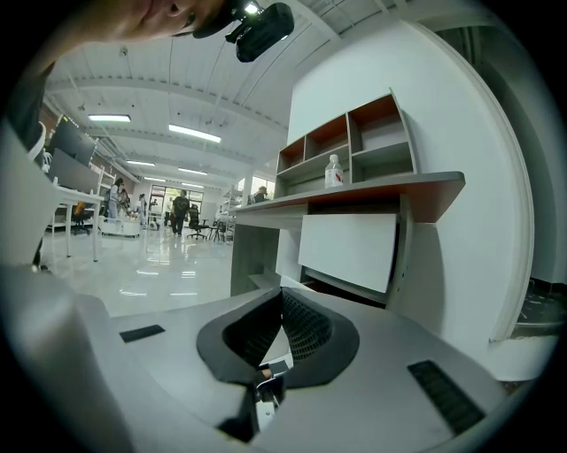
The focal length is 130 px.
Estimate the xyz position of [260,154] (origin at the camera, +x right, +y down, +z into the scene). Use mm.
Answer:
(-705, -2063, 3774)

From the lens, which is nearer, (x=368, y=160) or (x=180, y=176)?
(x=368, y=160)

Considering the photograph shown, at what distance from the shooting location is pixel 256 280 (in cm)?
81.9

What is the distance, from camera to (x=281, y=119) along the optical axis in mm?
2424

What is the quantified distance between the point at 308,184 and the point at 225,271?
4.912 feet

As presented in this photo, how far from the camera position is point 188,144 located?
3057 mm

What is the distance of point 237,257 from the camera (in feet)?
2.744

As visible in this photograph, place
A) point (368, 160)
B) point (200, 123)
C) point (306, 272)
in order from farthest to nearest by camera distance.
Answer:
point (200, 123) → point (368, 160) → point (306, 272)

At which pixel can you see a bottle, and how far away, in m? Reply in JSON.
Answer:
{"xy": [332, 171], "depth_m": 0.459}

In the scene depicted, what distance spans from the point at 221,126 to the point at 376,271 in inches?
148.31

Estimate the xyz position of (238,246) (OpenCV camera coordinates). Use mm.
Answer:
(-289, 156, 837)

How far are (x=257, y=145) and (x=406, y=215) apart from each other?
3.919 m

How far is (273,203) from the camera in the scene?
0.393 metres

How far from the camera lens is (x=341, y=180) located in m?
0.458

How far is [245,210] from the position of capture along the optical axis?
62.1cm

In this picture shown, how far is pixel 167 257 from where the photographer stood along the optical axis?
64.91 inches

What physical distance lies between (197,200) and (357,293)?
17.193ft

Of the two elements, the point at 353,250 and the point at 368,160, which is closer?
the point at 353,250
